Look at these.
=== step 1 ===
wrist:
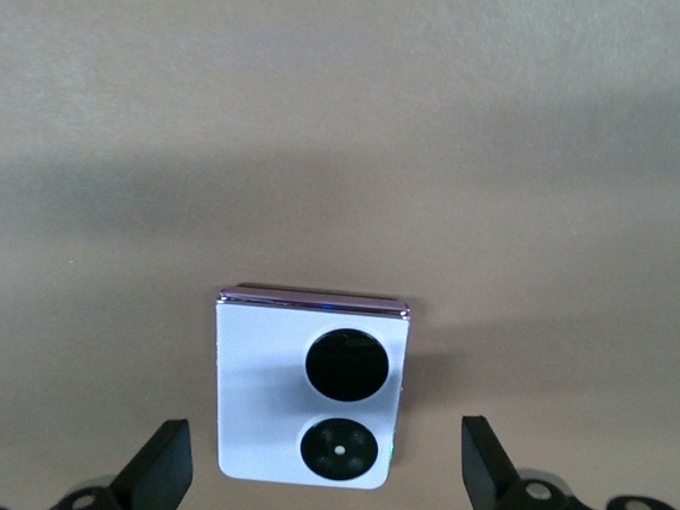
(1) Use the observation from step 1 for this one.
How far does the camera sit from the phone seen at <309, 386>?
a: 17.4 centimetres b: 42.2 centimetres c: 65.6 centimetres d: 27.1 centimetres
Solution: a
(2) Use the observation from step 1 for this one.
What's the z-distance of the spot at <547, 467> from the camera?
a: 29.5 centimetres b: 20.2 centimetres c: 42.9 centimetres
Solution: b
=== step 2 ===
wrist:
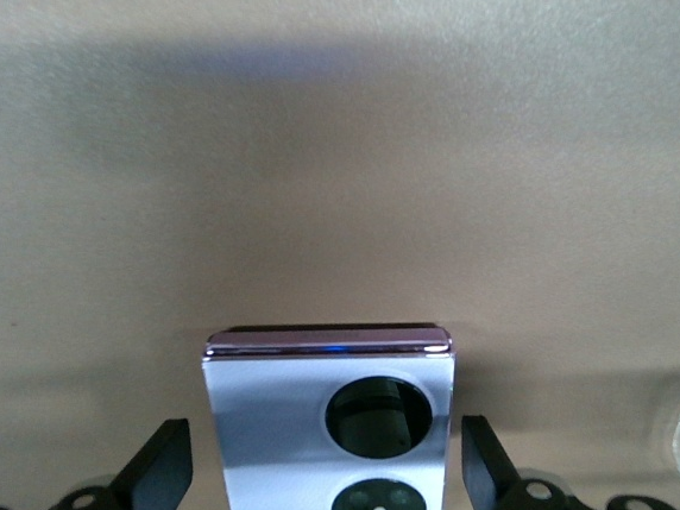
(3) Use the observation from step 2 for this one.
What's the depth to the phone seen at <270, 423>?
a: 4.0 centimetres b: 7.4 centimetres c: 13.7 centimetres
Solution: c
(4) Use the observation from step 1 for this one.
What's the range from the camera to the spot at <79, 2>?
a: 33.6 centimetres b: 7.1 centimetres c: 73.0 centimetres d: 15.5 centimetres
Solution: d
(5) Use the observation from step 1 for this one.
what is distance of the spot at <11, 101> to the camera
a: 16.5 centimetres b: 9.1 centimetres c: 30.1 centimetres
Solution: a
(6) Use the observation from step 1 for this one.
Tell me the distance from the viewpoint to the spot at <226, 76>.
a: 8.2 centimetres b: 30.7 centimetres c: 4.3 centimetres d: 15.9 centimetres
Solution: d
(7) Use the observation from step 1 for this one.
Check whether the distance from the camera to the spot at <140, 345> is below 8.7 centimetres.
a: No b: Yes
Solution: a
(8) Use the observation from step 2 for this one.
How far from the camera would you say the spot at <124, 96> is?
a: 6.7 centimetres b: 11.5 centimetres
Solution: b
